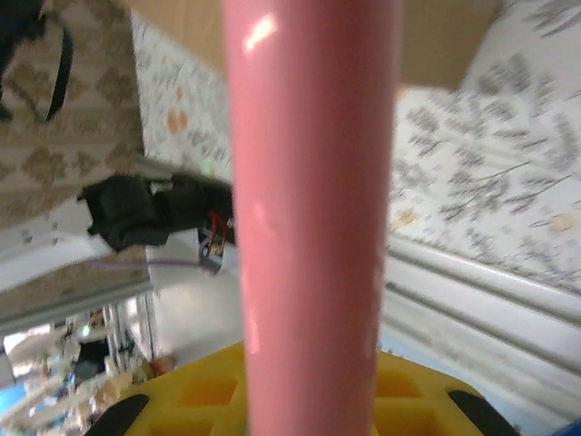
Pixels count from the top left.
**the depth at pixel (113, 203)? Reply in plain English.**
The camera is 15.9 in from pixel (113, 203).

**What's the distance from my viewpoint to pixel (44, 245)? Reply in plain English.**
That's 14.9 in.

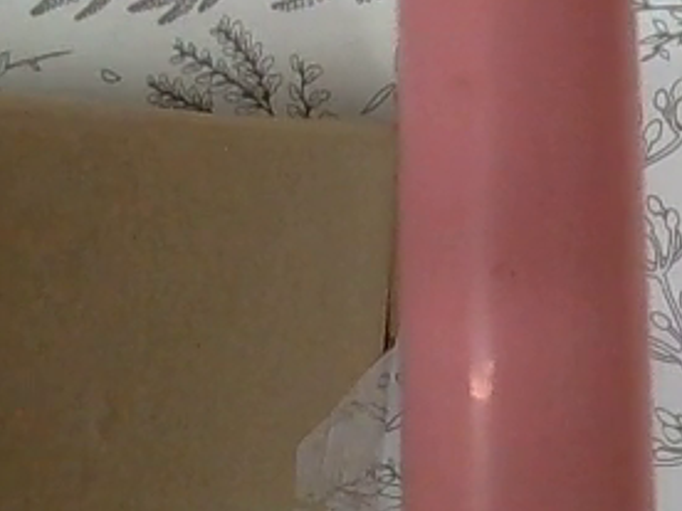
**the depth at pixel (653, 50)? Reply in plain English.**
The camera is 7.8 in from pixel (653, 50).

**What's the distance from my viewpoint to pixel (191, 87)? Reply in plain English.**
That's 8.7 in.

